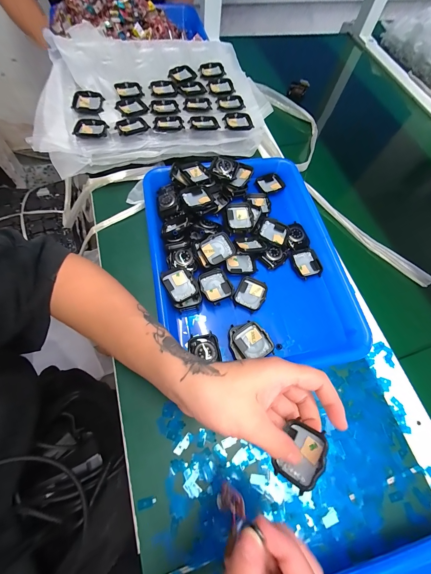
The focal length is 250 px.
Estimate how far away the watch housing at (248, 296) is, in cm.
33.4
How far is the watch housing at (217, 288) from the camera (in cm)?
32.8
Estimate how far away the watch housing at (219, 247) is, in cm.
34.1
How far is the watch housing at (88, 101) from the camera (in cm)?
40.7
